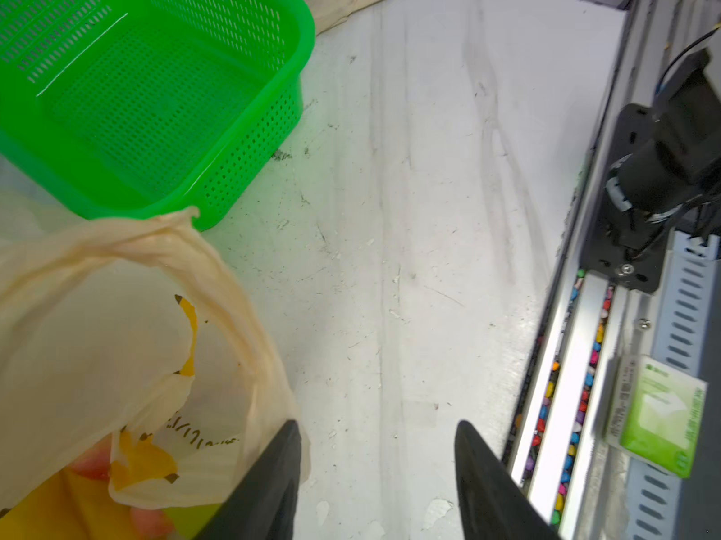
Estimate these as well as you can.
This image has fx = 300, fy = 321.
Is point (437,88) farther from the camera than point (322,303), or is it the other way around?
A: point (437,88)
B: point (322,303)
A
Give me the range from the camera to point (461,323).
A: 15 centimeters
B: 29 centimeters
B
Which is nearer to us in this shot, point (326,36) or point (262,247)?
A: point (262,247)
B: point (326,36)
A
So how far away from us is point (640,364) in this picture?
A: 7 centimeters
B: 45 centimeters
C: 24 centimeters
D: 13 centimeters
C
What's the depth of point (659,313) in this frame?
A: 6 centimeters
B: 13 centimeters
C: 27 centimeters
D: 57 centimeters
C
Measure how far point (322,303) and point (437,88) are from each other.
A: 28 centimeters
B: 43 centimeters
A
